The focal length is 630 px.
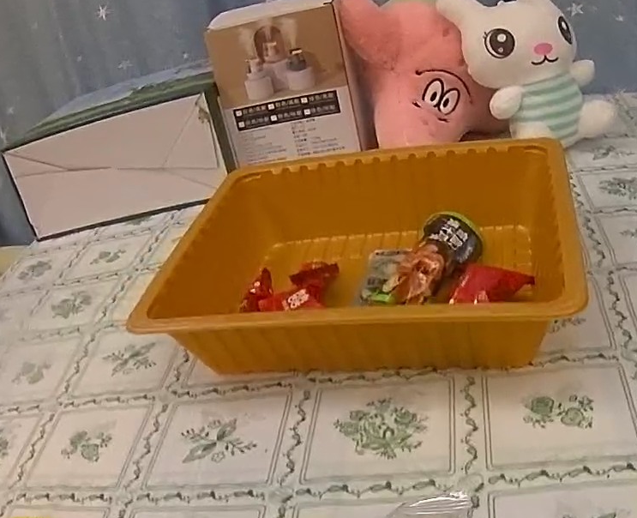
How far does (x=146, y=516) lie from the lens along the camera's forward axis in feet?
1.081

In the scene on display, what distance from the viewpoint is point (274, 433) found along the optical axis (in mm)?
362

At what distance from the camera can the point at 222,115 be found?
0.652 m

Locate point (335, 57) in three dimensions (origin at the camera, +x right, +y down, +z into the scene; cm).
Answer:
(1.2, -19.9, 60.9)

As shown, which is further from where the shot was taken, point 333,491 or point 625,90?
point 625,90

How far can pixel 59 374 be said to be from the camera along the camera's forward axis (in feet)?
1.569

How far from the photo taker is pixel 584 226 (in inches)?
18.39

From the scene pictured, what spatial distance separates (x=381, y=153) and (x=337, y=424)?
9.04 inches

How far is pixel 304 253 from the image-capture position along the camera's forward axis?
1.713 ft

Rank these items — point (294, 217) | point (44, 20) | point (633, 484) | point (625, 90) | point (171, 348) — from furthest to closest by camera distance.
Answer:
point (44, 20) > point (625, 90) > point (294, 217) > point (171, 348) > point (633, 484)

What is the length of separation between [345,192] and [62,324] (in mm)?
271

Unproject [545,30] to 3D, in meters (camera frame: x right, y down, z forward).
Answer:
(0.202, -0.223, 0.551)

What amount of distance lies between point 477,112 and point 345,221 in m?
0.210

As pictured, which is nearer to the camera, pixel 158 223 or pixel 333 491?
pixel 333 491

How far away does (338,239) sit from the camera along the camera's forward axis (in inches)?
20.72

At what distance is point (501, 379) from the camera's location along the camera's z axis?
35.2cm

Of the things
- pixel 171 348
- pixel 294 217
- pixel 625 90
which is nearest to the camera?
pixel 171 348

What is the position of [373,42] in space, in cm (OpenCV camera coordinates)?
(4.8, -21.7, 61.2)

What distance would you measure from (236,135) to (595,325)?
1.391ft

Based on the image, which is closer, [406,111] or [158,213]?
[406,111]

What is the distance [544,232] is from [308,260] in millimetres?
192

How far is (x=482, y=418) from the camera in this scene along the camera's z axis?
1.082 ft

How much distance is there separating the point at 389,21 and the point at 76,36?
67.6cm
